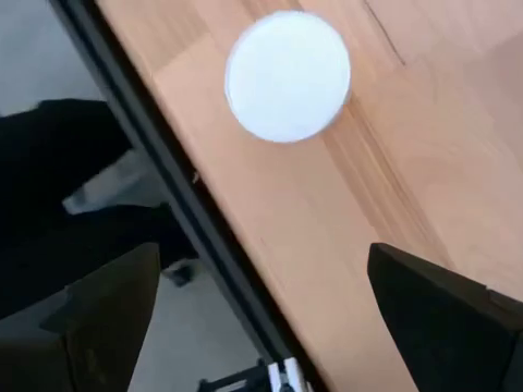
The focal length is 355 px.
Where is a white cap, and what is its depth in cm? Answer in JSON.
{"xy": [287, 75], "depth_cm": 12.4}
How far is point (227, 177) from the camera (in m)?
0.211
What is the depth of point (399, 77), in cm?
17.2
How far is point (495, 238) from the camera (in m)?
0.174
